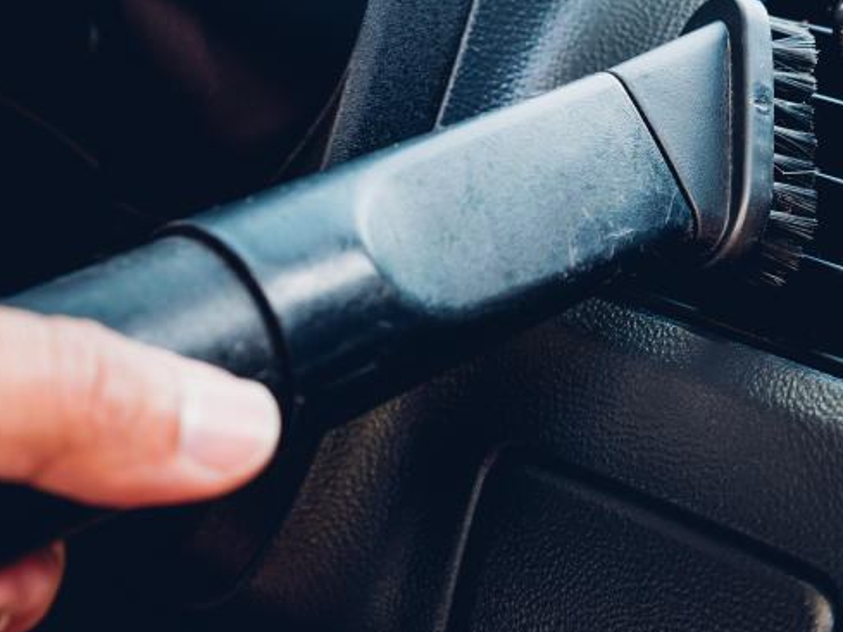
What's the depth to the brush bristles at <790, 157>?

36.6 cm

